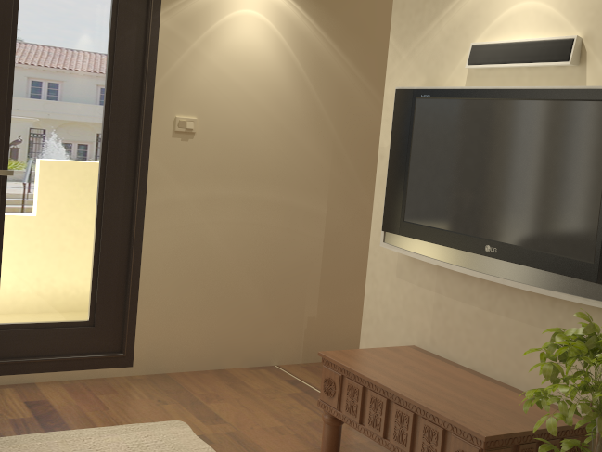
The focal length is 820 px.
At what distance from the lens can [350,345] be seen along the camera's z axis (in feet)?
17.7

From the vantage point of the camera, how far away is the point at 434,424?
9.86 feet

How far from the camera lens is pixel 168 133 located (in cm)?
451

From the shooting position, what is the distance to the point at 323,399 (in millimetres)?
3604

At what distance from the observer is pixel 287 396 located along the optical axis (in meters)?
4.53

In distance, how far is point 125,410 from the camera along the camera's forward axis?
13.3 ft

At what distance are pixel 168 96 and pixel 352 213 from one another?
1453 millimetres

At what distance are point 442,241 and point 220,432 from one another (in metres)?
1.38

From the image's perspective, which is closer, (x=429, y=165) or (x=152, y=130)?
(x=429, y=165)

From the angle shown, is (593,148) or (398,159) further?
(398,159)

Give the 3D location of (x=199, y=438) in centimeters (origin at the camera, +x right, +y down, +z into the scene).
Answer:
(-47, 97, 380)

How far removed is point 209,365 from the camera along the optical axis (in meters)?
4.86

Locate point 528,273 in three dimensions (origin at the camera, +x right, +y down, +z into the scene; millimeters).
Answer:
(863, 178, 3207)

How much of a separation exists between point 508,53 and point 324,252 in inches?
83.4

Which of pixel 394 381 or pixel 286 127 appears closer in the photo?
pixel 394 381

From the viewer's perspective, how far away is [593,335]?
2.66 metres

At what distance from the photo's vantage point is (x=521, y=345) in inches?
133

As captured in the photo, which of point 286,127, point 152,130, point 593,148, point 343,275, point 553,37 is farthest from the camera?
point 343,275

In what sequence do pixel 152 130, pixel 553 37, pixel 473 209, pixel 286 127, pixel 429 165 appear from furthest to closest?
pixel 286 127, pixel 152 130, pixel 429 165, pixel 473 209, pixel 553 37

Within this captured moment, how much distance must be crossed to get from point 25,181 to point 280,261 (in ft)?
5.28

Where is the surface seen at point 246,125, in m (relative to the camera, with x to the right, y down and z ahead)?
(-0.32, -0.58, 4.76)

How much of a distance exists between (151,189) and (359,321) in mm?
1707

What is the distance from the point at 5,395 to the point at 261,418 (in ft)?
4.22
